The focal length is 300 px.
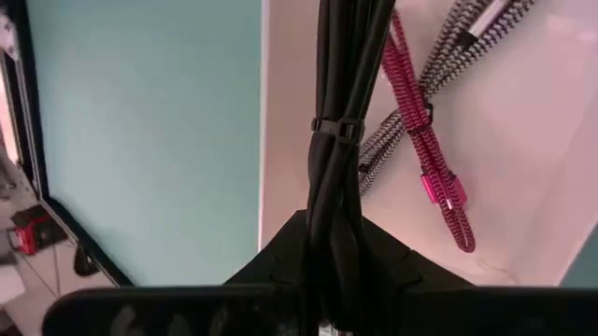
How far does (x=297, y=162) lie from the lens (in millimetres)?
182

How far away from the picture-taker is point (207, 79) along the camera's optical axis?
26.5cm

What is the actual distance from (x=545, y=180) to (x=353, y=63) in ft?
0.458

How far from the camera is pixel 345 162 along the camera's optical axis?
0.251 ft

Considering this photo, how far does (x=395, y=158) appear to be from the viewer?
19.2 centimetres

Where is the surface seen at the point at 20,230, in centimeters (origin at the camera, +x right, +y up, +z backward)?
(-235.7, -49.6, -250.5)

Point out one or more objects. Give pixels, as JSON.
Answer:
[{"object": "magenta cable", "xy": [424, 153]}, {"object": "grey cable", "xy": [448, 56]}, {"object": "black cable", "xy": [337, 121]}]

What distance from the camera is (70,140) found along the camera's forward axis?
448 mm

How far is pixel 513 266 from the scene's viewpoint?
17.2 cm

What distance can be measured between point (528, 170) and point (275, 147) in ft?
0.436

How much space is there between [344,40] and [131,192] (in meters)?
0.417

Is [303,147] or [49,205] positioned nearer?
[303,147]

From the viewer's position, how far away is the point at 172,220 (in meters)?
0.375

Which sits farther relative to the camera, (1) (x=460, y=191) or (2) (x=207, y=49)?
(2) (x=207, y=49)

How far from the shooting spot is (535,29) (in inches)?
5.42

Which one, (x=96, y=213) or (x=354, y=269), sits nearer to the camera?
(x=354, y=269)

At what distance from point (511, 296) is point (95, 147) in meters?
0.493

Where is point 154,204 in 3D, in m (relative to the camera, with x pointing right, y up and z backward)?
(-0.188, -0.044, -0.385)
